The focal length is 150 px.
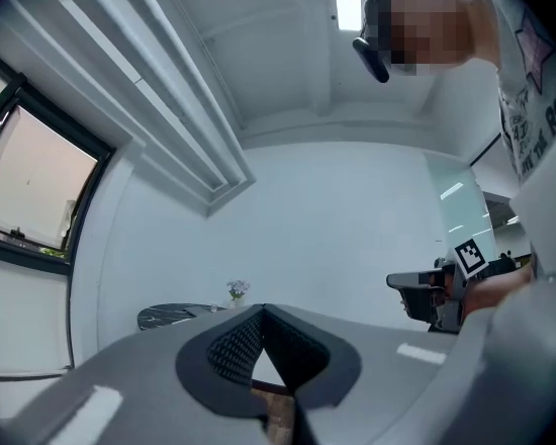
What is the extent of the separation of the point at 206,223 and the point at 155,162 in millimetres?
832

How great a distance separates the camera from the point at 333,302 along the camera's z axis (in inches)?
43.09

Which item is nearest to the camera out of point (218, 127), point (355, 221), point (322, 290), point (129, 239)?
point (129, 239)

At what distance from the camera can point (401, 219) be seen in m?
1.208

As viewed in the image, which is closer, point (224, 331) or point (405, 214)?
point (224, 331)

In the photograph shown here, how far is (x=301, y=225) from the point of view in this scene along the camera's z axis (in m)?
1.378

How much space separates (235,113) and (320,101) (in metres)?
1.284

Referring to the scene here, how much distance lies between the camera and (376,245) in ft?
3.889

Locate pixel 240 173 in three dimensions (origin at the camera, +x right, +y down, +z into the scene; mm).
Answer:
(-447, -593, 1751)

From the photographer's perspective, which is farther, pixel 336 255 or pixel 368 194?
pixel 368 194

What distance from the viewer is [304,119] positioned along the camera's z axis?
6.890 ft

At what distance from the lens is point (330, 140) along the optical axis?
1719 millimetres

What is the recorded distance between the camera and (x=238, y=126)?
219.6 cm

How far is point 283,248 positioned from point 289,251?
6.1cm

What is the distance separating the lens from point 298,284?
1.197 m

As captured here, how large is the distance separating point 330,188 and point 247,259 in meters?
1.047

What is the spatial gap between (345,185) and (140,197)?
1.738m

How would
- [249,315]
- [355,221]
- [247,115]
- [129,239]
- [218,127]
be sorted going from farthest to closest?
[247,115] → [355,221] → [218,127] → [129,239] → [249,315]

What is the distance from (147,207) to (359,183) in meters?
1.849

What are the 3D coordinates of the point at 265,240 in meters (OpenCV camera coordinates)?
(-0.116, 0.163, 1.392)

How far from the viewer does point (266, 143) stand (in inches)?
81.48

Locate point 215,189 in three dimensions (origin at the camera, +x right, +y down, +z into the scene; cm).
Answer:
(-75.0, -40.8, 174.4)

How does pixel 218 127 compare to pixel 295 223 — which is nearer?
pixel 218 127
